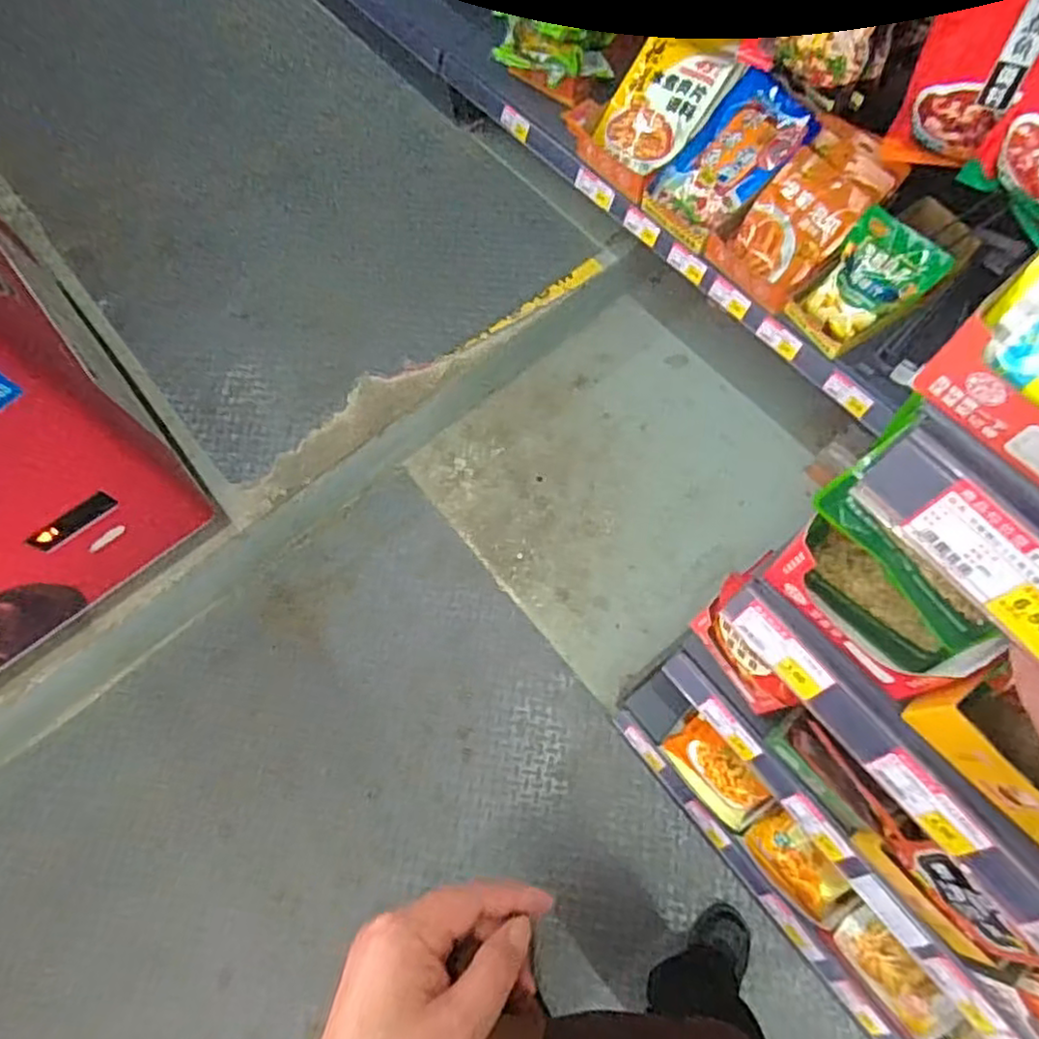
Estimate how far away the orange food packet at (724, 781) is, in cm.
100.8
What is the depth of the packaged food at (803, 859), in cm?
97.5
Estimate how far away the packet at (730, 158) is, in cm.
117.2
